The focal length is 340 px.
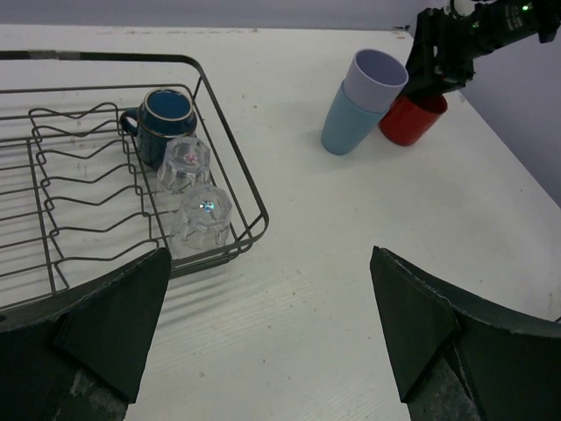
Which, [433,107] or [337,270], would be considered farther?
[433,107]

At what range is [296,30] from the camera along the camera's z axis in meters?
0.726

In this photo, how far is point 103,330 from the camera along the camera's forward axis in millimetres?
95

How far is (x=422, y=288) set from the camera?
9.4 cm

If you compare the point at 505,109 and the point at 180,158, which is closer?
the point at 180,158

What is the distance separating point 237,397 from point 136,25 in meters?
0.621

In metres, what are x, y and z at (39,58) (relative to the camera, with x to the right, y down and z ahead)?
(-0.250, -0.157, 0.343)

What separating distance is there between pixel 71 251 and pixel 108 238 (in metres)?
0.037

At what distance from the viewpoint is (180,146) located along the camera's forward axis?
13.94 inches

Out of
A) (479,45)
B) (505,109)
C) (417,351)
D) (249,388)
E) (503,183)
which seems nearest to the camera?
(417,351)

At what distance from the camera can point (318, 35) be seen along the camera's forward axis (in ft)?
2.433

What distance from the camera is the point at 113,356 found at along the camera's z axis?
0.330 feet

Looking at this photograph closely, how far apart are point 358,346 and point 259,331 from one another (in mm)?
120

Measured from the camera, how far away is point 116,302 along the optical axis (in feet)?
0.336

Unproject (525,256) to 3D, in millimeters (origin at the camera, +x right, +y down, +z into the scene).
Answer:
(409, 74, 577)

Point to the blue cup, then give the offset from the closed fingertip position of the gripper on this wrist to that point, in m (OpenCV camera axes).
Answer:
(166,118), offset (-0.116, -0.122, 0.205)

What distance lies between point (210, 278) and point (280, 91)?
36.3 cm

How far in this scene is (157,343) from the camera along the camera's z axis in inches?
13.27
